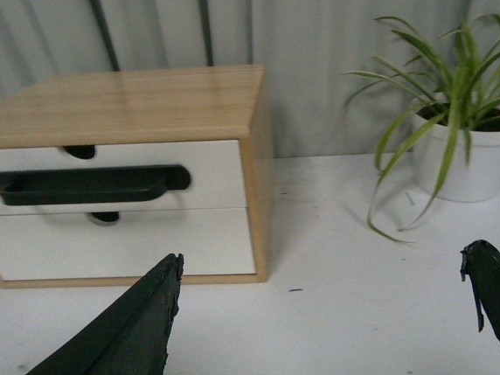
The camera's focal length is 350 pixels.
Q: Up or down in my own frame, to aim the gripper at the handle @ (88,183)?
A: down
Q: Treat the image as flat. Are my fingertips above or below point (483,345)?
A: above
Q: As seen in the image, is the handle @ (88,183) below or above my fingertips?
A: above
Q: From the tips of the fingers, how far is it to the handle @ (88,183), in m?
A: 0.314 m
